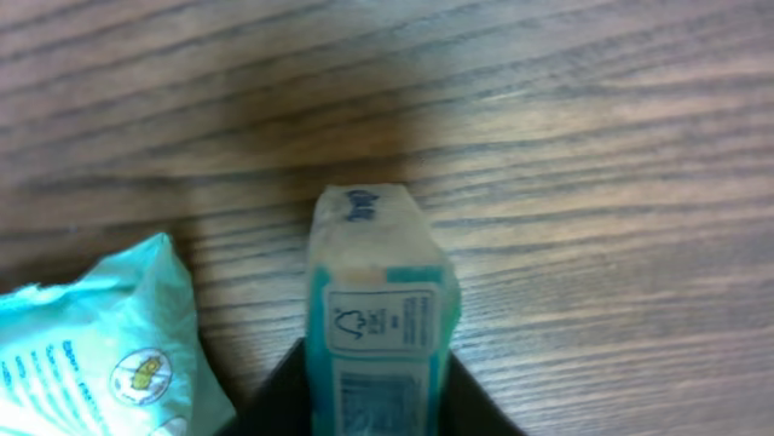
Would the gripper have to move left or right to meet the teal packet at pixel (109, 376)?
Left
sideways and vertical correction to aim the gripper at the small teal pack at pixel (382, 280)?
Right by 0.0 centimetres and up by 3.5 centimetres
